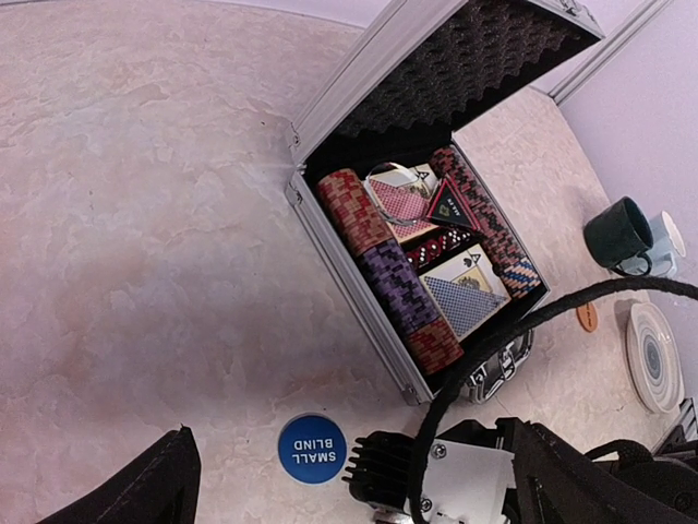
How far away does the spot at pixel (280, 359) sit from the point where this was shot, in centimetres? 26.4 centimetres
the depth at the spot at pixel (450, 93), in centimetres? 31.0 centimetres
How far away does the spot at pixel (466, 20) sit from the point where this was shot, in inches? 7.3 inches
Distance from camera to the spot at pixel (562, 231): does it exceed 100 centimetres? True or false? false
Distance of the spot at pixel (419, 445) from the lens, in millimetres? 139 millimetres
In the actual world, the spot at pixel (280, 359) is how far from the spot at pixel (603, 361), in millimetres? 420 millimetres
